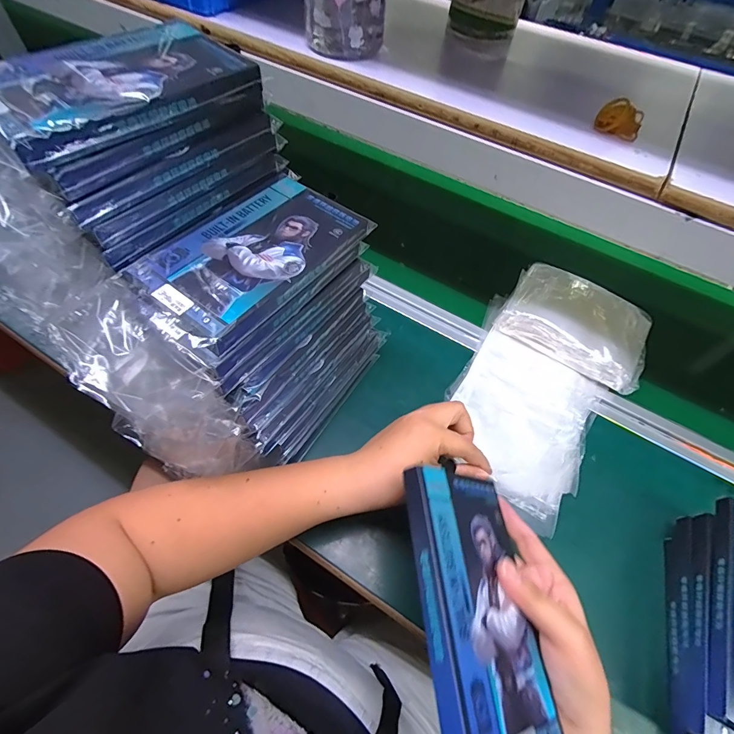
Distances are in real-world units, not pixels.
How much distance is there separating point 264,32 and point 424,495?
558 millimetres

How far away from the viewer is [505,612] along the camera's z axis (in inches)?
9.93

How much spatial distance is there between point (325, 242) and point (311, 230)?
1.6 cm

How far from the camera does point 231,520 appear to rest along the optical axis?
28.5 centimetres

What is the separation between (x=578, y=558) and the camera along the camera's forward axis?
413 mm

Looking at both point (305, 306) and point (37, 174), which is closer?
point (37, 174)

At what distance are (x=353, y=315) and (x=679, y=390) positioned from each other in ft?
2.53

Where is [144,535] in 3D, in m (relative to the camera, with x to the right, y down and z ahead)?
(-0.159, 0.121, 0.271)

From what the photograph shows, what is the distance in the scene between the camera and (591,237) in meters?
0.67

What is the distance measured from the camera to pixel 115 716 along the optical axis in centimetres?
16.4

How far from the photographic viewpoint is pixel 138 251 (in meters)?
0.27

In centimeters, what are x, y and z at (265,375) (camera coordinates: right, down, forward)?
(-8.0, 0.6, 29.8)

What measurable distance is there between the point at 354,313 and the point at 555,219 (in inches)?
20.28

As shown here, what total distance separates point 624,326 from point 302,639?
0.51 metres

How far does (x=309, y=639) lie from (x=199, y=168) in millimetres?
428

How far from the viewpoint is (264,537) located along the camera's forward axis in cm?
29.8

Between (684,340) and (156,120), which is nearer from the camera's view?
(156,120)

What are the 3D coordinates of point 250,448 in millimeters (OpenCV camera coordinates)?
(-99, 69, 321)

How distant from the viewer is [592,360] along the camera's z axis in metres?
0.45

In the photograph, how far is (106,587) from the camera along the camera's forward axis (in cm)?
23.5

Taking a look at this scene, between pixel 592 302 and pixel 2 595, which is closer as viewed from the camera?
pixel 2 595

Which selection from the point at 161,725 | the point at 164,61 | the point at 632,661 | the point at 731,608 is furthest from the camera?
the point at 632,661

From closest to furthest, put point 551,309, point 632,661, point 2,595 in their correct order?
point 2,595, point 632,661, point 551,309
